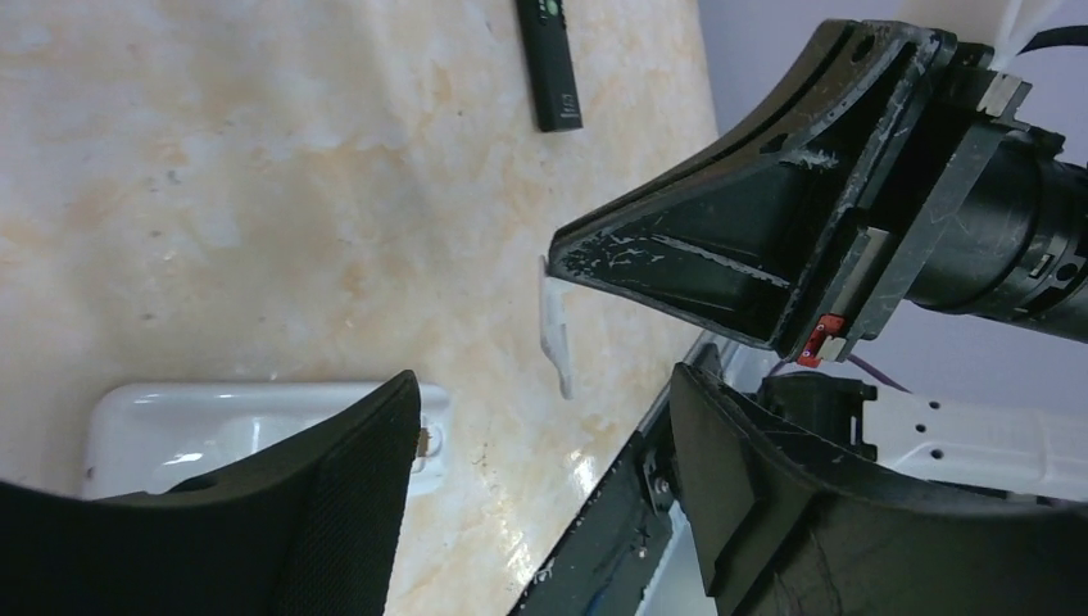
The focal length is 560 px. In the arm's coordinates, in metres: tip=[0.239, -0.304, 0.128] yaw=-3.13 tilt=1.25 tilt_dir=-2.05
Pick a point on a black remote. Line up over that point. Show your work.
Black remote: pixel (549, 41)
Where the gripper would land: (330, 377)
Error right in the image ≈ 0.129 m
Error up in the image ≈ 0.202 m
Image right, in the arm's axes = (cos(yaw), sin(yaw)) = (cos(-3.13), sin(-3.13)) = (-1.000, -0.012)
Image up, in the arm's axes = (-sin(yaw), cos(yaw)) = (0.012, -1.000)
Move = error right × image right + error up × image up = 0.129 × (-1.000, -0.012) + 0.202 × (0.012, -1.000) = (-0.127, -0.204) m
Target = tip + move = (0.239, -0.304) + (-0.127, -0.204) = (0.112, -0.508) m
Length of the move = √((-0.127)² + (-0.204)²) = 0.240 m
Lined up before moving (within 0.02 m)? 0.240 ≥ 0.02, so no
